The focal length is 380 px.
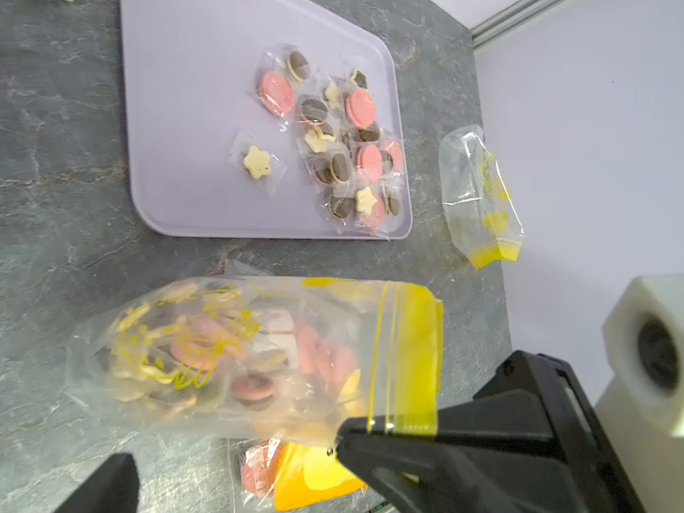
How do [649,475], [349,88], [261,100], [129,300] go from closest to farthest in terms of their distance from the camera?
[649,475] → [129,300] → [261,100] → [349,88]

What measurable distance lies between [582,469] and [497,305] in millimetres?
644

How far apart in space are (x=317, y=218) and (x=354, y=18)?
0.29 metres

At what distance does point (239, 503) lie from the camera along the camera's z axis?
327mm

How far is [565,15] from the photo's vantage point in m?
0.77

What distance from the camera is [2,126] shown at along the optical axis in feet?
0.75

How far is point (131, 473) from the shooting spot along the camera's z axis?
86 mm

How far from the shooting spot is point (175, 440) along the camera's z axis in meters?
0.29

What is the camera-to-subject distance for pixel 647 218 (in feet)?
2.29

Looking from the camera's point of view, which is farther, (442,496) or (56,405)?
(56,405)

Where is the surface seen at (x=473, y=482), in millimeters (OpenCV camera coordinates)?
(27, 45, 87)

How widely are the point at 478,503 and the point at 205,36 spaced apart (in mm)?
400

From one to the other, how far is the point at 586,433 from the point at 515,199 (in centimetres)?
71.6

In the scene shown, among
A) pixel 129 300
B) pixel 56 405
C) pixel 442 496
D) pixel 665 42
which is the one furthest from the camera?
pixel 665 42

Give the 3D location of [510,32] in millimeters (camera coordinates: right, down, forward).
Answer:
(319, -411, 820)

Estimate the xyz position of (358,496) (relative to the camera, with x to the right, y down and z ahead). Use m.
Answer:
(0.015, 0.251, 0.434)

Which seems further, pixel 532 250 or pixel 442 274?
pixel 532 250

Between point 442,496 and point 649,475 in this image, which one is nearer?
point 442,496

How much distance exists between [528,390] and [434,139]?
1.817ft

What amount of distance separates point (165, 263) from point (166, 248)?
0.039 ft

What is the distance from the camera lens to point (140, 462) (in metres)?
0.27

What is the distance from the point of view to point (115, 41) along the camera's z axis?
29.2 cm

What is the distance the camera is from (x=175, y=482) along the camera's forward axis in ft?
0.94
